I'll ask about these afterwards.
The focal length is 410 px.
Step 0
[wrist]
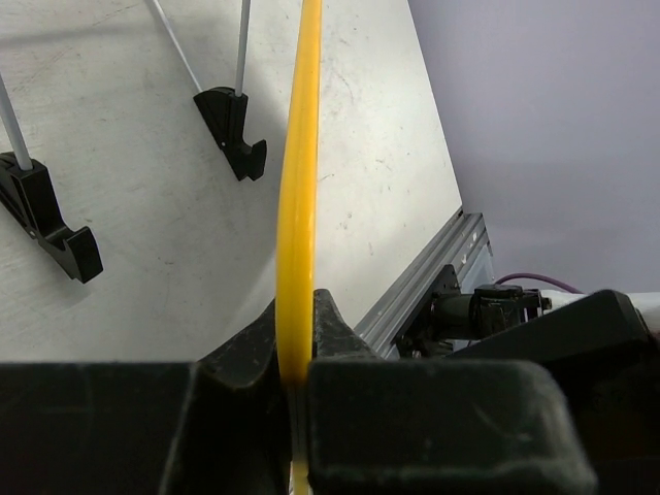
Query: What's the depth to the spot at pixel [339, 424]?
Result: 0.032 m
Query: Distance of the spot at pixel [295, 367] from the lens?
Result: 0.074 m
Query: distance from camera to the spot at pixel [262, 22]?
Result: 0.367 m
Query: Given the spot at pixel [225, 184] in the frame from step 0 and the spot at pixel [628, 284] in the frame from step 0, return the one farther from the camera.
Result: The spot at pixel [628, 284] in the frame from step 0
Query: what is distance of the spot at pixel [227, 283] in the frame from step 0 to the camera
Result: 0.311 m
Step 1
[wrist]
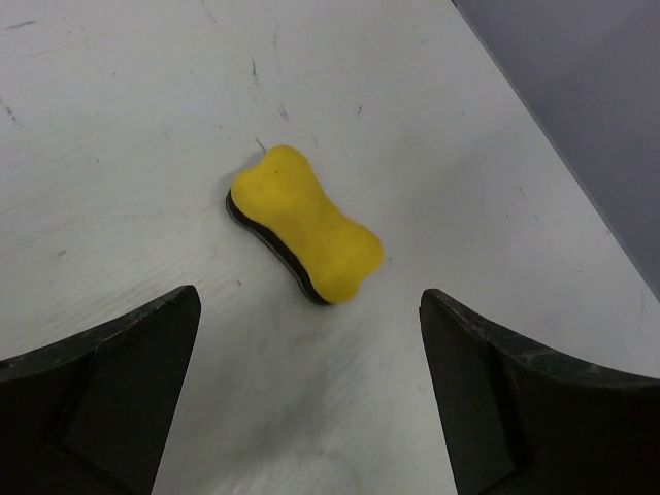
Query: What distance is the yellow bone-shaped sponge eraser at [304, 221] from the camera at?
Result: 0.176 m
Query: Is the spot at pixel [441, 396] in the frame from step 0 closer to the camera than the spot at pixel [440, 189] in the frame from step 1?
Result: Yep
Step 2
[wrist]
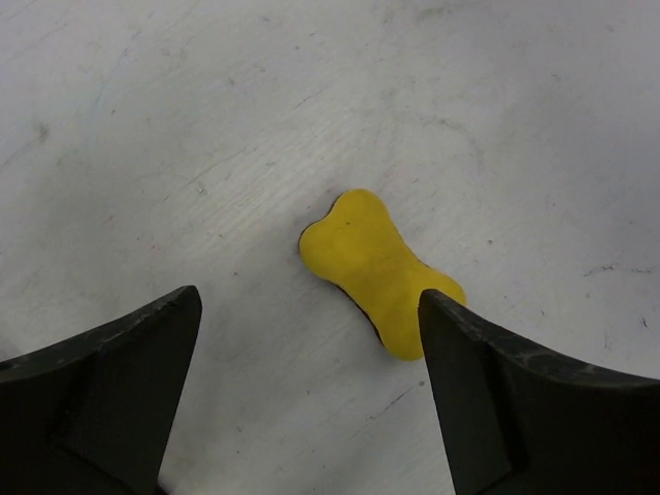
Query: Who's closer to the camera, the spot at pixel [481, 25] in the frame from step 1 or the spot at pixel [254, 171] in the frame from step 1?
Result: The spot at pixel [254, 171] in the frame from step 1
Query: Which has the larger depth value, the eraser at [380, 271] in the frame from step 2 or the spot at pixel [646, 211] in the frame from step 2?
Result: The spot at pixel [646, 211] in the frame from step 2
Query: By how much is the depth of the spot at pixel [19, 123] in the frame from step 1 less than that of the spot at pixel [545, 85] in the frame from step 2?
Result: 0.027 m
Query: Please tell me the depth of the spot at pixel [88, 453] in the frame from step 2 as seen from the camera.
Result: 0.079 m
